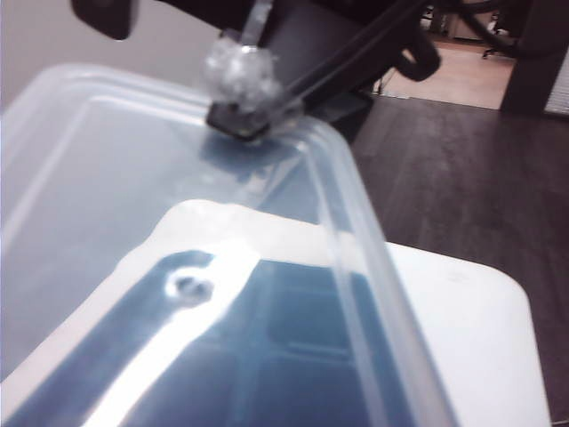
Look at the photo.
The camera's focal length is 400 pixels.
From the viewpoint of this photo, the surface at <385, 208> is 1.826 m away.
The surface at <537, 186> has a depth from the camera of 2.046 m.
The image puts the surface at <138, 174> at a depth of 0.226 m.
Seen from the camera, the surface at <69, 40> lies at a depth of 0.706 m.
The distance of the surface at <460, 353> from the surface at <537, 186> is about 2.007 m.
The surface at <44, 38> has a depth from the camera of 0.665 m.
